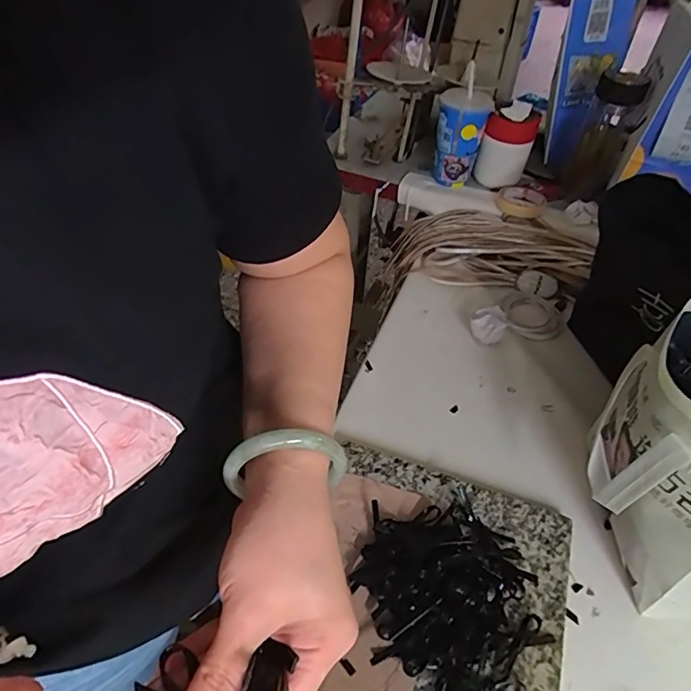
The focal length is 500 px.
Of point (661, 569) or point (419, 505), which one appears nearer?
point (661, 569)

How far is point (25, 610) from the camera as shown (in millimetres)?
266

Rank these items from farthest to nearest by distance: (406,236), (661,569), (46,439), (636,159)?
(406,236) > (636,159) > (661,569) > (46,439)

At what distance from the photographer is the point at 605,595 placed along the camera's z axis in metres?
0.531

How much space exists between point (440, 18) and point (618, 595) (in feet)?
3.430

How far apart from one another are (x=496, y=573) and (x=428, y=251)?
0.580 m

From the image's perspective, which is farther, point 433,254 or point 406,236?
point 406,236

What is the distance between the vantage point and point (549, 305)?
0.826 metres

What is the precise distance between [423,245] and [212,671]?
0.822m

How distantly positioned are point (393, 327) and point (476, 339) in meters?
0.131

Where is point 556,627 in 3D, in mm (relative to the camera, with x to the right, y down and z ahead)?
(206, 275, 491)

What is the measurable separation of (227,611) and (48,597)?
0.119 metres

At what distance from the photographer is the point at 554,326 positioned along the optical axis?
795 millimetres

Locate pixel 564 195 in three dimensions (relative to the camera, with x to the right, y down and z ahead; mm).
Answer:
(427, -292, 984)

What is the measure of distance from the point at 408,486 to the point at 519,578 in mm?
150

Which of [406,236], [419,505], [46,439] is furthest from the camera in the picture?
[406,236]

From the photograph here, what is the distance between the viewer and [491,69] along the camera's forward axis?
104.1 centimetres

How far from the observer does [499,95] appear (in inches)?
40.83

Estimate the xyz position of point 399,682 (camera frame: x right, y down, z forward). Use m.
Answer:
(0.049, 0.307, 0.458)

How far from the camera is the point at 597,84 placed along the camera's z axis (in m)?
0.903

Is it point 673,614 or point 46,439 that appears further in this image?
point 673,614

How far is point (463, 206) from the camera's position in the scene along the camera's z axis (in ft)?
3.142

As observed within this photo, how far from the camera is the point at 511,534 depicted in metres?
0.554
